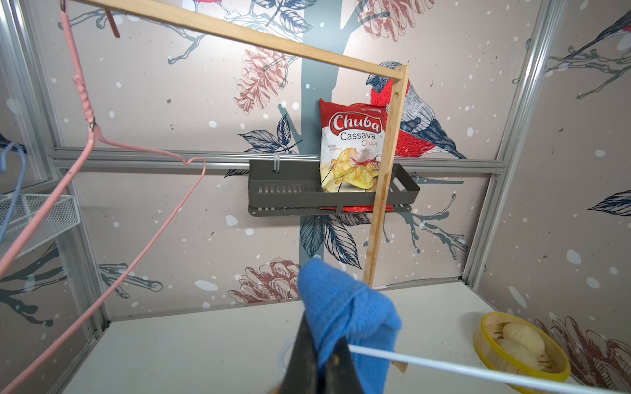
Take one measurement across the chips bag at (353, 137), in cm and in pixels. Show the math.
Physical span ≈ 21.7 cm
Edge pixels: (353, 104), (353, 191)
Span in pixels = 191 - 104 = 87 px
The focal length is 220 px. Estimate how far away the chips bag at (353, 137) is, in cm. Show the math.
Distance from the camera = focal length × physical span / span in pixels = 220 × 21.7 / 87 = 54.9 cm
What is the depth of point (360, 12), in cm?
53.9
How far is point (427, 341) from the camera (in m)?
0.591
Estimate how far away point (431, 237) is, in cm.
82.5
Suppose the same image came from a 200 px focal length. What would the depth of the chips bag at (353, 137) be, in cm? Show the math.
Distance from the camera = focal length × physical span / span in pixels = 200 × 21.7 / 87 = 49.9 cm
